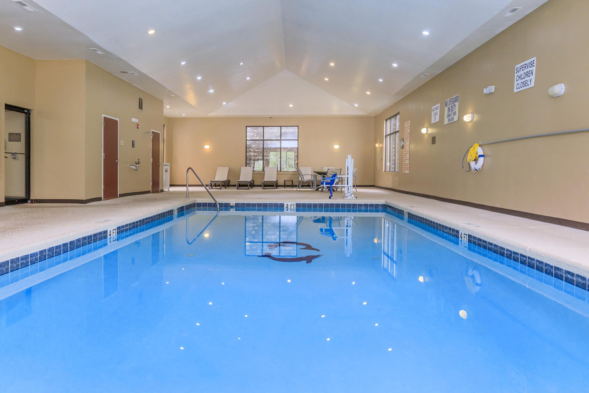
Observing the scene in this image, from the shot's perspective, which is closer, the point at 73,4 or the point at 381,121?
the point at 73,4

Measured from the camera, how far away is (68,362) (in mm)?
1555

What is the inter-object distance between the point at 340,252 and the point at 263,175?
9.77m

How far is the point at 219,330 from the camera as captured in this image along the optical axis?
6.10ft

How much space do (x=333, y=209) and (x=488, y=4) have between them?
4104mm

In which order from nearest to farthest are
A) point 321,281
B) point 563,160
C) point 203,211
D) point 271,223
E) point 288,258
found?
point 321,281
point 288,258
point 563,160
point 271,223
point 203,211

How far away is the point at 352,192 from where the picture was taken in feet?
29.2

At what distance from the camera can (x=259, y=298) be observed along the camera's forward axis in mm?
2359

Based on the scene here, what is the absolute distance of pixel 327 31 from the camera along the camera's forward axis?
7047mm

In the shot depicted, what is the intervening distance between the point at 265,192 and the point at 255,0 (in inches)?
200

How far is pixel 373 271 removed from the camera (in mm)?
3045

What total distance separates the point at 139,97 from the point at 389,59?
5496mm

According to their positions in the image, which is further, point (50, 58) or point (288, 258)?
point (50, 58)

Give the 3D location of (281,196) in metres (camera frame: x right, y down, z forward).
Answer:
(-0.31, -0.01, 8.72)

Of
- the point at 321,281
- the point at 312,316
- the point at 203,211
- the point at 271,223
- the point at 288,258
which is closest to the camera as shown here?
the point at 312,316

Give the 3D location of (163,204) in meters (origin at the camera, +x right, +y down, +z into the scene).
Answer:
(-2.17, 0.13, 6.15)

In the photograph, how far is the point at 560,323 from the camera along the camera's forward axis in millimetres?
2023

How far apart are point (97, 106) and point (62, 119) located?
2.02 feet

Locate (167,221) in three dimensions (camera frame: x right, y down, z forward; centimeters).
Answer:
(-192, 38, 561)

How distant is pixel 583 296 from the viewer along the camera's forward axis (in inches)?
93.7

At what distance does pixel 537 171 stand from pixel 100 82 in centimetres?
707

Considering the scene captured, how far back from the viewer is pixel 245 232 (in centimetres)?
474

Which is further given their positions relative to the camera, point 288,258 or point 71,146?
point 71,146
